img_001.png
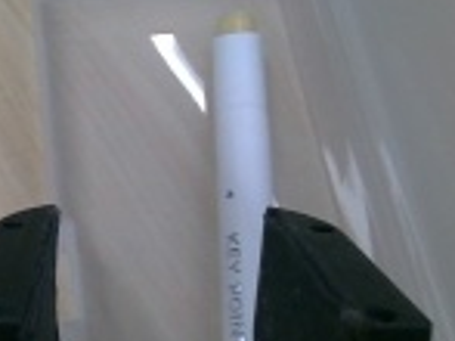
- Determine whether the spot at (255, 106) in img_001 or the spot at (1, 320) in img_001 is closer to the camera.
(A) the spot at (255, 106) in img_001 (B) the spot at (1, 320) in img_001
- (B)
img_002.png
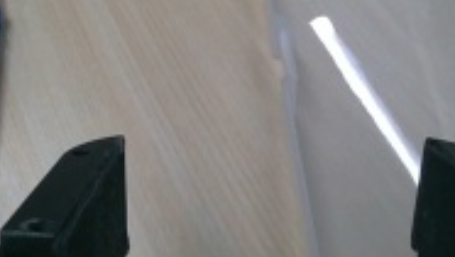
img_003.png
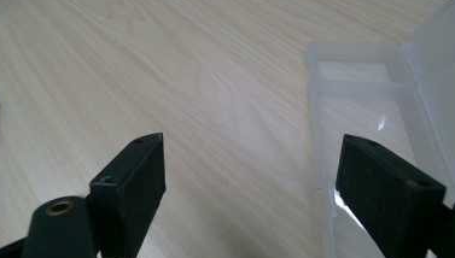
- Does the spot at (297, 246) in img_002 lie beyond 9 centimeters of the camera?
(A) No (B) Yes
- (B)
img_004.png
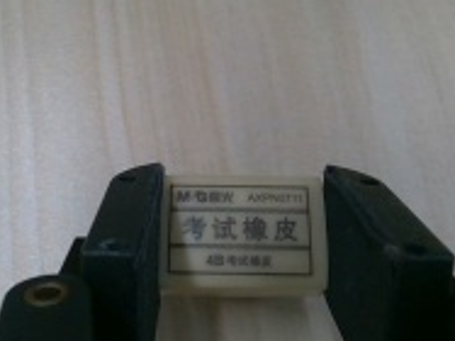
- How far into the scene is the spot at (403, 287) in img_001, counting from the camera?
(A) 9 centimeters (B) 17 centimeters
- (B)
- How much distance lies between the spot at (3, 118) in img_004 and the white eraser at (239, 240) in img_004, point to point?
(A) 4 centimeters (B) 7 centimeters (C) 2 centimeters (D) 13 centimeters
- (B)
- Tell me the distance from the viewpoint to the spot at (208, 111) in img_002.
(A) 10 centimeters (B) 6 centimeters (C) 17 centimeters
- (C)
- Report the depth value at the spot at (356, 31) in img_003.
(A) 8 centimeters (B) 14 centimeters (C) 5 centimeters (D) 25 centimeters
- (D)
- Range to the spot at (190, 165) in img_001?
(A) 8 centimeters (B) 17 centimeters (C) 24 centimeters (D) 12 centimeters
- (B)
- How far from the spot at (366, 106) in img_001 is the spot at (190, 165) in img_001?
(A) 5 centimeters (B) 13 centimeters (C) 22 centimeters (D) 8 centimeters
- (A)
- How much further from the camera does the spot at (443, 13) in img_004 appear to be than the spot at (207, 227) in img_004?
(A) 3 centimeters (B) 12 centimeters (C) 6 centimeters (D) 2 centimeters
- (C)
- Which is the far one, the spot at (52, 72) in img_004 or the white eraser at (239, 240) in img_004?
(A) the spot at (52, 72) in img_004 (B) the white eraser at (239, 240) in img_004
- (A)
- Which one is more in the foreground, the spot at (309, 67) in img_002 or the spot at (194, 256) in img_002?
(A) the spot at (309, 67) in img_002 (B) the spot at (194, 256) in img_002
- (B)
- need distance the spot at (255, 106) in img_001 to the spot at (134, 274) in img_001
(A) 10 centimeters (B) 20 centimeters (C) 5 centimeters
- (C)
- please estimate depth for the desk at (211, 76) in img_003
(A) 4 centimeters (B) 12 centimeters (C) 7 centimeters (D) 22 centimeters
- (D)
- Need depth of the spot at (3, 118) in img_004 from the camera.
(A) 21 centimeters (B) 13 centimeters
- (B)
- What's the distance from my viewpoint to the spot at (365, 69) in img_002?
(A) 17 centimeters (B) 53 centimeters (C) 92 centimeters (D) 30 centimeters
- (A)
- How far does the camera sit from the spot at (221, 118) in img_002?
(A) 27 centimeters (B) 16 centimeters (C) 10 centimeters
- (B)
